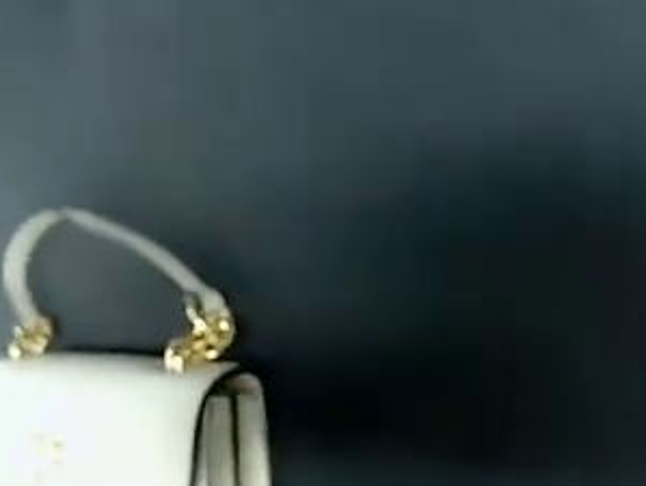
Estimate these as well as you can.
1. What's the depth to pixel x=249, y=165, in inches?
Somewhere near 8.4 inches.
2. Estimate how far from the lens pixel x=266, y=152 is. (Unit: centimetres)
Close to 20.9 centimetres.
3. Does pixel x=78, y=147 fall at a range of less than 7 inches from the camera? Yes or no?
No.
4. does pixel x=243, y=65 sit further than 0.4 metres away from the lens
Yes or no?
No.
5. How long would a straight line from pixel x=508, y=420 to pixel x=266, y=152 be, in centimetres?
Around 15.3 centimetres, point to point.
